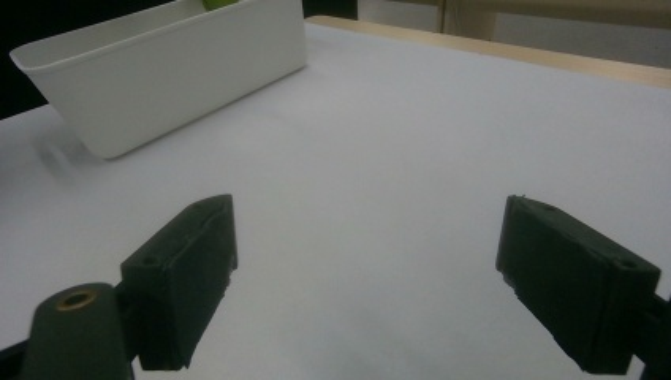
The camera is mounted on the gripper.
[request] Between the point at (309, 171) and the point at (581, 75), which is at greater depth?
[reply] the point at (581, 75)
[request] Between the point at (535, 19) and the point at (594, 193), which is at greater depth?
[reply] the point at (535, 19)
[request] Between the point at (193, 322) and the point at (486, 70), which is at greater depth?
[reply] the point at (486, 70)
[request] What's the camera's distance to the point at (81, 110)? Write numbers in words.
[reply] eleven inches
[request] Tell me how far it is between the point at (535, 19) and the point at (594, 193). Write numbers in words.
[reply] eighty-seven inches
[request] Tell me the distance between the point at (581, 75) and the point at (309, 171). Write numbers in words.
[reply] twelve inches
